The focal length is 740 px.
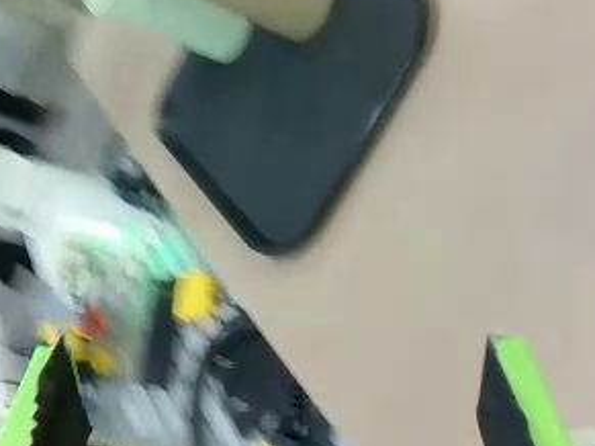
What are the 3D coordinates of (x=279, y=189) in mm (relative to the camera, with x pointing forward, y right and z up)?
(635, -16, 29)

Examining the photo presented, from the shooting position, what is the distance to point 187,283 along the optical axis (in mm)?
926

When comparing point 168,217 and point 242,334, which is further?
point 168,217

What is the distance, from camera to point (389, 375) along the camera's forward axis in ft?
1.632

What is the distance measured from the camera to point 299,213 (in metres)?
0.607

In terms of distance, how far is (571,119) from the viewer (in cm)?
44.0

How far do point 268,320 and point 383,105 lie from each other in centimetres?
19.6

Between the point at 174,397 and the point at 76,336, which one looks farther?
the point at 76,336

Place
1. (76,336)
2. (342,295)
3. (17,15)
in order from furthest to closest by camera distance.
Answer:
(17,15) > (76,336) > (342,295)

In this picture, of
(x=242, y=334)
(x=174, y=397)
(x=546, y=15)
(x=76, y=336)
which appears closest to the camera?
(x=546, y=15)

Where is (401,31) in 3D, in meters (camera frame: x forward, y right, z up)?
(0.572, 0.084, 0.151)

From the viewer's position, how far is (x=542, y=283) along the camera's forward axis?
428 millimetres

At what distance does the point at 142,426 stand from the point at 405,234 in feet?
1.886

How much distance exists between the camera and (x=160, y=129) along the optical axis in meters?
0.803

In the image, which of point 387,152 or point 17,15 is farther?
point 17,15

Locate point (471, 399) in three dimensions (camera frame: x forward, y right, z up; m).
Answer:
(0.444, 0.107, -0.111)

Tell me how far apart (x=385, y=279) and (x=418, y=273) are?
1.16 inches

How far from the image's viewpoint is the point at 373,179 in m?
0.559

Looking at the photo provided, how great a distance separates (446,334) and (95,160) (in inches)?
107.58

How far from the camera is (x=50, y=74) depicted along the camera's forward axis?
12.431ft

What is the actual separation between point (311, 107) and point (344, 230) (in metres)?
0.127

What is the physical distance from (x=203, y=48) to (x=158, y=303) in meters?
0.375

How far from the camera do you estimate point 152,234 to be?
1058mm
